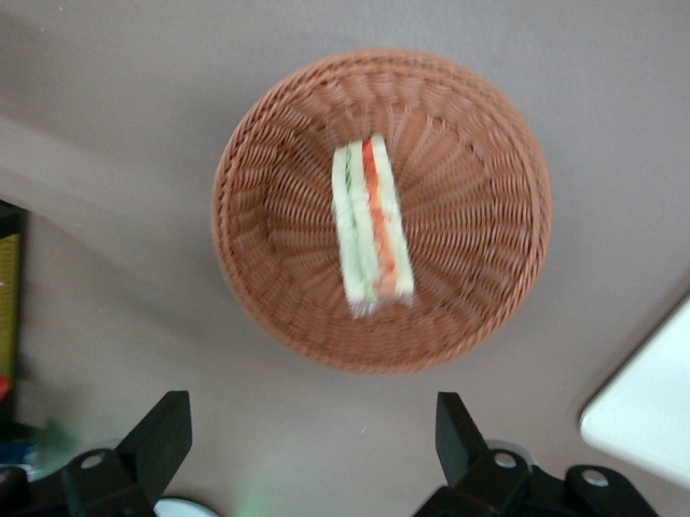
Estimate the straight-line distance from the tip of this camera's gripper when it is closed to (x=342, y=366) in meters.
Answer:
0.259

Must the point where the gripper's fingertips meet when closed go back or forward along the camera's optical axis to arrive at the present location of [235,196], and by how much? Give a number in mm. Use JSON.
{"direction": "forward", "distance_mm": 212}

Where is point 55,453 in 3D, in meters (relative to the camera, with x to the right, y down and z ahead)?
(-0.421, 0.274, 0.599)

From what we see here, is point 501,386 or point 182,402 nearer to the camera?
point 182,402

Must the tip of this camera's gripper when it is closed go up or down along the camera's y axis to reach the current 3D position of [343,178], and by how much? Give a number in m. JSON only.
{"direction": "up", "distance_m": 0.125}

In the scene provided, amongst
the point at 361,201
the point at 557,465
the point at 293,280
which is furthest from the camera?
the point at 557,465

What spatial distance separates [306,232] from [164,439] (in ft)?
0.996

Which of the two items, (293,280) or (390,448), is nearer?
(293,280)

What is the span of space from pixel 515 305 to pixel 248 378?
32.1 centimetres

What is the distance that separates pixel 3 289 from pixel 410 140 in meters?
0.459

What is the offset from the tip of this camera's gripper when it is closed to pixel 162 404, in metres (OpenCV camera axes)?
(-0.048, -0.007, -0.029)

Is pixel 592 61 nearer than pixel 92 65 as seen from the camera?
Yes

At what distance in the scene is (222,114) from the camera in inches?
15.38

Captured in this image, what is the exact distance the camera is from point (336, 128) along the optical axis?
1.234 ft

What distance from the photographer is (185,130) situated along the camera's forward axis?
40.0cm

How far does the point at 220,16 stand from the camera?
0.359 metres

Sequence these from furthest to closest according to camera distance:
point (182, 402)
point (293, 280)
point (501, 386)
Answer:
point (501, 386), point (293, 280), point (182, 402)

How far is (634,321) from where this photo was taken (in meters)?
0.433

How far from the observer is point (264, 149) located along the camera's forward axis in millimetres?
370

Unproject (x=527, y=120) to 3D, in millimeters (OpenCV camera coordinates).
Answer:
(158, -127, 366)

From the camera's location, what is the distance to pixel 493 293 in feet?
1.295

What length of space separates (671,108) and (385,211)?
0.263 meters

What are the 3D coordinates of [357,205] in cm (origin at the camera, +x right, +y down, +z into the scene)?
(0.7, -4.6, 32.9)

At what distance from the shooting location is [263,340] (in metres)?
0.487

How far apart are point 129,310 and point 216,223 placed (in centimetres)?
20.1

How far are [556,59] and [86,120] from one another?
0.434m

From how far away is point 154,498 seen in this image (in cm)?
12.3
